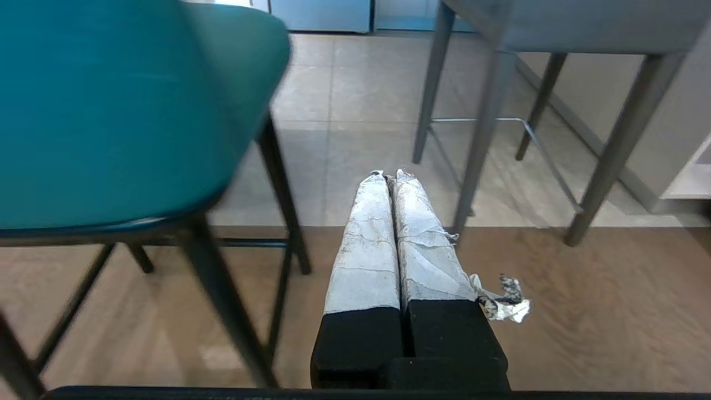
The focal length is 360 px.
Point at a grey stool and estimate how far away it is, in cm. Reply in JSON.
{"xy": [652, 28], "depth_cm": 67.0}
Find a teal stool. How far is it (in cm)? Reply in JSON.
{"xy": [139, 78], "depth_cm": 23.2}
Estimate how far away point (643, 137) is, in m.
1.134
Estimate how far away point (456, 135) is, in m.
1.526
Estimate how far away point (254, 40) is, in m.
0.445
